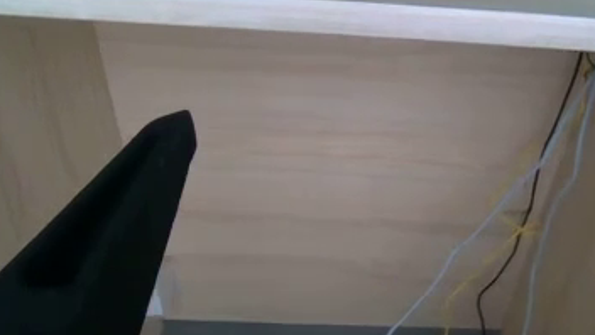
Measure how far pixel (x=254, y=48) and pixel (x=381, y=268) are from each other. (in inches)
21.1 in
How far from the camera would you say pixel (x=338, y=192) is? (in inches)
39.2 in
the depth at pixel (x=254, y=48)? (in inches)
32.5 in
